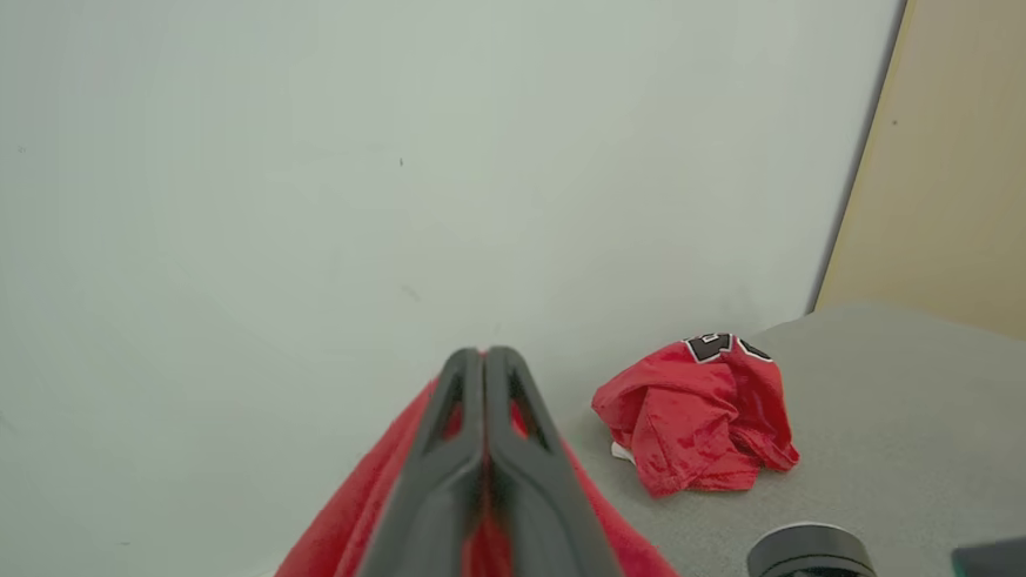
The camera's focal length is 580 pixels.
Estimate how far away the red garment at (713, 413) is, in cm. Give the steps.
True size ~ 15.3 cm
Edges: (630, 453), (781, 382)
Apparent size = sqrt((781 - 630)**2 + (453 - 382)**2) = 167 px
Depth = focal length * true size / apparent size = 580 * 15.3 / 167 = 53.1 cm
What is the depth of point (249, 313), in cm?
61.0
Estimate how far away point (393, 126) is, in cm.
64.4
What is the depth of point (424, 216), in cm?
71.1
